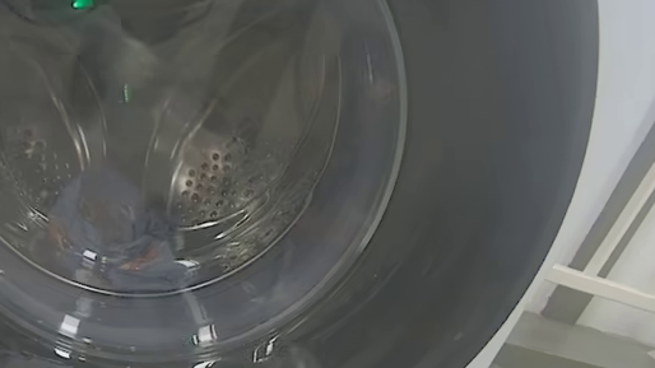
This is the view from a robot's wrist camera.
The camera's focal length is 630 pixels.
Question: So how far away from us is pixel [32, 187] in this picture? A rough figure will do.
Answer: About 14in

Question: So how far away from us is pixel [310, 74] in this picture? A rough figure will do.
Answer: About 15in

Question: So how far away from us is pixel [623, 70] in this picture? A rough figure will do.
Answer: About 17in

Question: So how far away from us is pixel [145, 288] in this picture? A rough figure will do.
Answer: About 16in

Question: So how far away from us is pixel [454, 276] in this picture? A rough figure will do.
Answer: About 15in

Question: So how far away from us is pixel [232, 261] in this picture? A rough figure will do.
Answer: About 16in

